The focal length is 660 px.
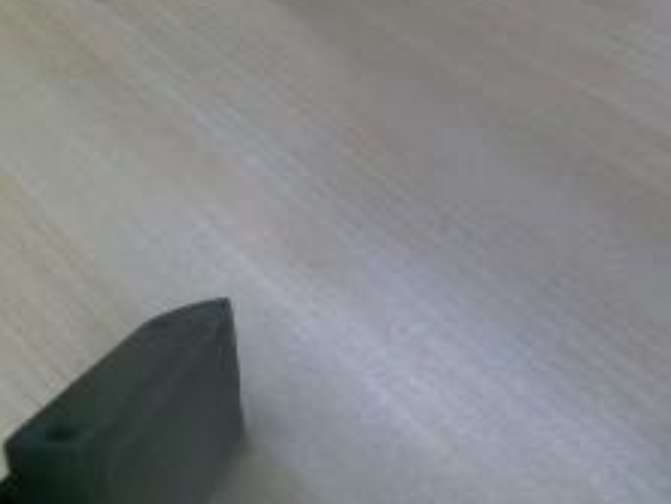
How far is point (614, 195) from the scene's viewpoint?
119 millimetres

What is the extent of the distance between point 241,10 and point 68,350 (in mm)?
87

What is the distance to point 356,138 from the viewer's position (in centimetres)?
13.6

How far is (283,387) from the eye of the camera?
0.357ft

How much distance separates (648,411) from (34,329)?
10.4 cm

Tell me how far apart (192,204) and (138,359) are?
58 millimetres

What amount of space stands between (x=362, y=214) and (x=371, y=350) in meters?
0.028

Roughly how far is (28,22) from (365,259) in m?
0.103

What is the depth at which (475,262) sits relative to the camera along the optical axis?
116 mm

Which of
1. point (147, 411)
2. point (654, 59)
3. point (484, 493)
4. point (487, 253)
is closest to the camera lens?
point (147, 411)

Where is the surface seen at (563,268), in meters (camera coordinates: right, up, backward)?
(0.040, -0.003, -0.113)

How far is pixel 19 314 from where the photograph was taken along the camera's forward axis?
124 millimetres

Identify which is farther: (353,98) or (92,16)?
(92,16)

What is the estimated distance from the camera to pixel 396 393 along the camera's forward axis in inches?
4.15

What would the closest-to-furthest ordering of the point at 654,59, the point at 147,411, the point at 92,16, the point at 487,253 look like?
the point at 147,411, the point at 487,253, the point at 654,59, the point at 92,16

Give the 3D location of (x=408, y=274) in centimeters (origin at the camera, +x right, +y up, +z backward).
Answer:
(1.3, -0.4, -11.7)

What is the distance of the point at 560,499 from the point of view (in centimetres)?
9.2

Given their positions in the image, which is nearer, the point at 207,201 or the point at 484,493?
the point at 484,493

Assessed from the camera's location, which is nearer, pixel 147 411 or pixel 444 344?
pixel 147 411

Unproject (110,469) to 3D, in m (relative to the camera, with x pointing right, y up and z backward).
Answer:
(-0.020, -0.020, -0.064)

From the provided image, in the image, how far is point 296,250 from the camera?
12.3 cm

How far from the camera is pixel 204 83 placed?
0.490 feet
